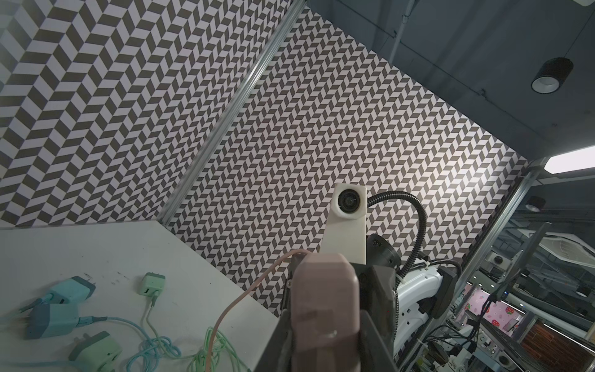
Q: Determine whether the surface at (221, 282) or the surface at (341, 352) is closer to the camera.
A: the surface at (341, 352)
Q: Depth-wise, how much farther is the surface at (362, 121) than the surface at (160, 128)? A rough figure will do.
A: around 184 mm
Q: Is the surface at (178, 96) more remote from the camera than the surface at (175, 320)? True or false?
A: true
